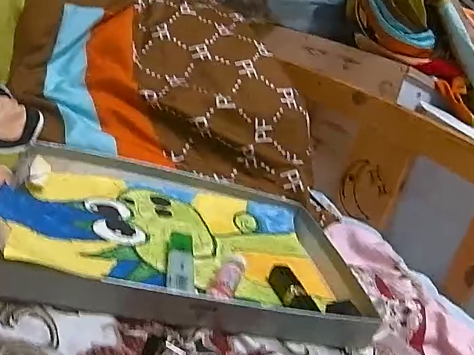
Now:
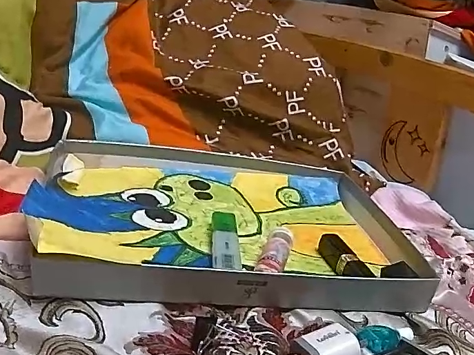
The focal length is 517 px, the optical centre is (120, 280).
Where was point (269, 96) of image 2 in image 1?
[239, 122]
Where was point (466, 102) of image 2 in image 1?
[430, 150]
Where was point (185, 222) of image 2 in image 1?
[144, 237]
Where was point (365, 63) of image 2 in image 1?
[336, 99]
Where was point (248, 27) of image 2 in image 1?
[228, 50]
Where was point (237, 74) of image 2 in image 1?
[211, 95]
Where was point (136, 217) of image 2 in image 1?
[96, 227]
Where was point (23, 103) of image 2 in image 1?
out of view
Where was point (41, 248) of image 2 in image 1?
[7, 252]
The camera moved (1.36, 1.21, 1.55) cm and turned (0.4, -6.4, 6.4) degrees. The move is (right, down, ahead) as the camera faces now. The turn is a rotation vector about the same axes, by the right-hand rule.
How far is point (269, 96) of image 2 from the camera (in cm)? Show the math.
Same point in image 1: (239, 122)
Lens distortion: too large to triangulate
Depth by eye ≈ 64.4 cm
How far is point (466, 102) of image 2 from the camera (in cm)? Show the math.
Same point in image 1: (430, 150)
Lens distortion: too large to triangulate
Depth by eye ≈ 57.8 cm
